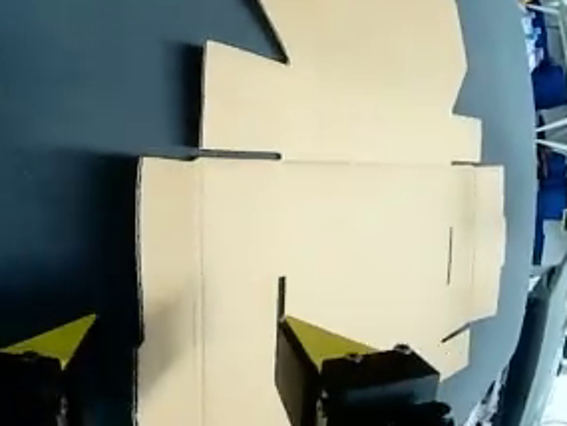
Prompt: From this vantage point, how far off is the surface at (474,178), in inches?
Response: About 12.9in from the camera.

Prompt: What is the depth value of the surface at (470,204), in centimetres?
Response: 32.4cm.

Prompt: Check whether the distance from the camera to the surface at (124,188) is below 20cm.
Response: Yep

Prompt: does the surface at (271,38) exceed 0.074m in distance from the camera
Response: Yep

